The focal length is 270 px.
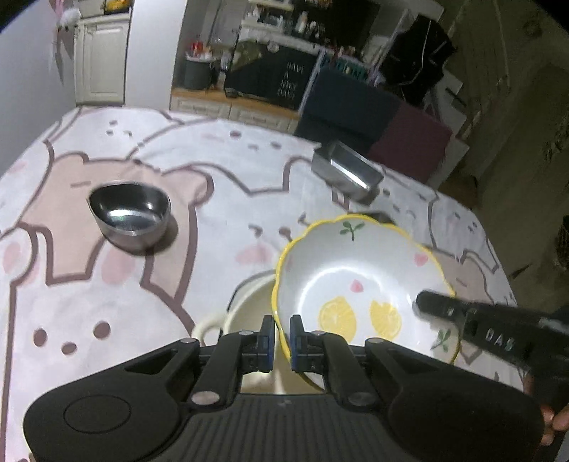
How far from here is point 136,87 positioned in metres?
1.59

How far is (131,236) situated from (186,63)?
6.703 ft

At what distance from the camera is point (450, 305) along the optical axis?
16.6cm

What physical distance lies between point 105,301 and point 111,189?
0.489 ft

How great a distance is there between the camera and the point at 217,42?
1649 millimetres

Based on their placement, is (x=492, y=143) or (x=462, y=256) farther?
(x=492, y=143)

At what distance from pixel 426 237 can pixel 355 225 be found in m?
0.39

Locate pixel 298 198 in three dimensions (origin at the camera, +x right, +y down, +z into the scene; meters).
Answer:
(0.025, -0.103, 0.442)

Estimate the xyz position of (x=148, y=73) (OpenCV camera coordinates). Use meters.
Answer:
(-1.060, -1.465, 1.496)

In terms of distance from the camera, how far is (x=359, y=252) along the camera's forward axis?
21.6 centimetres

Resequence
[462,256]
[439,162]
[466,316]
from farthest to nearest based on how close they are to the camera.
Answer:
[439,162] > [462,256] > [466,316]

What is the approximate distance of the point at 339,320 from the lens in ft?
0.64

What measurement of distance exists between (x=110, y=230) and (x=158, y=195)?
0.08 m

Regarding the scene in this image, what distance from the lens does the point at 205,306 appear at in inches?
11.21

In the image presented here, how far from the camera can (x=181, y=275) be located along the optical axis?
29.9 centimetres

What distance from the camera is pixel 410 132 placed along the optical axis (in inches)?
66.72

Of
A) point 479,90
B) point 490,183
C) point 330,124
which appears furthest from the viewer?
point 490,183

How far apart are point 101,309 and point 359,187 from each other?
0.44 m

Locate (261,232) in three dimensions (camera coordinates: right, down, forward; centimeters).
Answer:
(-3.2, -3.8, 37.2)

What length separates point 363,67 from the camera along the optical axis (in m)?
1.55

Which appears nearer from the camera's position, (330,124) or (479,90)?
(330,124)

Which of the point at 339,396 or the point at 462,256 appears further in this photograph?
the point at 462,256

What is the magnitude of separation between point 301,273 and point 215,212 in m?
0.22
